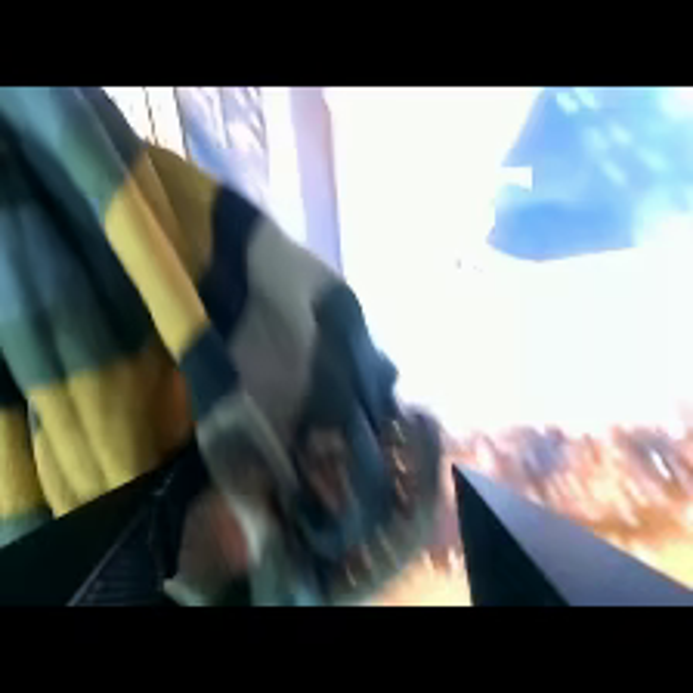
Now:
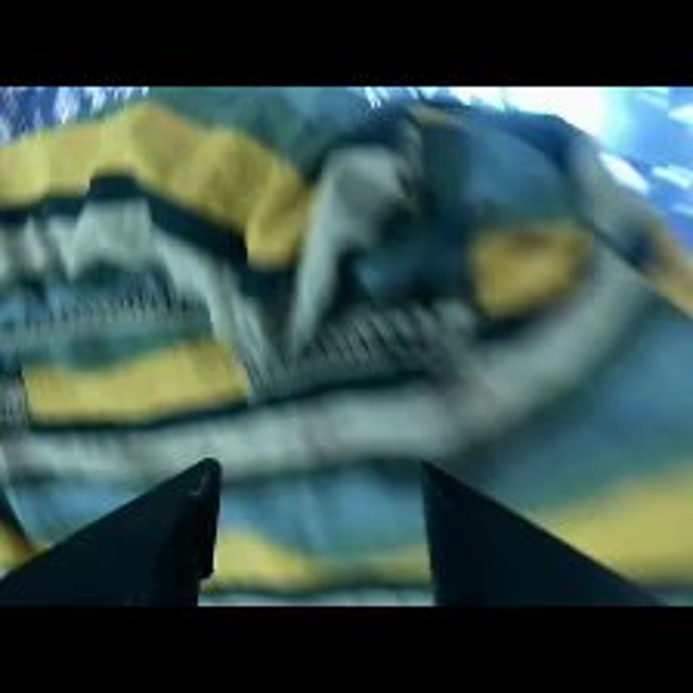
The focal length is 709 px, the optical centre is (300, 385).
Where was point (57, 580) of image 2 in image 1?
on the gripper
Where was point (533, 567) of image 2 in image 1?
on the gripper
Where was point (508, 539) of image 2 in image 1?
on the gripper
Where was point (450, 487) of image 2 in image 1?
on the gripper
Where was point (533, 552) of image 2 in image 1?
on the gripper
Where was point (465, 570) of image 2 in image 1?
on the gripper
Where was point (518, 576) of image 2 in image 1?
on the gripper
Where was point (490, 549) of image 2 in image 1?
on the gripper
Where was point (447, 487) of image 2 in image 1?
on the gripper
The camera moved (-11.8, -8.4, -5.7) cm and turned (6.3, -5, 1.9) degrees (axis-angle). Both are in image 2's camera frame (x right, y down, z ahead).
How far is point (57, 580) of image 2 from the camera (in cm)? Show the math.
Same point in image 1: it moves with the camera, so can't triangulate
Depth by eye: about 10.3 cm
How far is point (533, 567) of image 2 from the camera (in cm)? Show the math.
Same point in image 1: it moves with the camera, so can't triangulate
Depth by eye: about 10.8 cm
